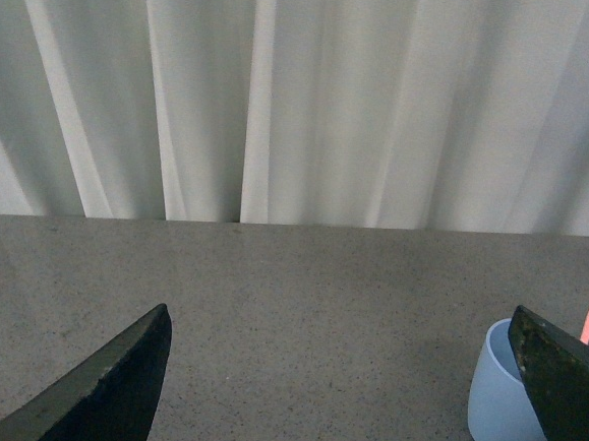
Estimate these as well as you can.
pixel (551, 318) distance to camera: 48.0 centimetres
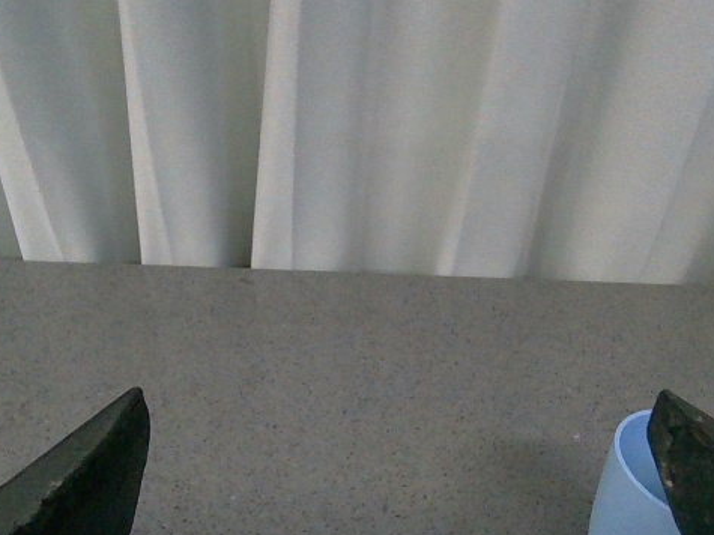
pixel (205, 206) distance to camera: 61.6 centimetres
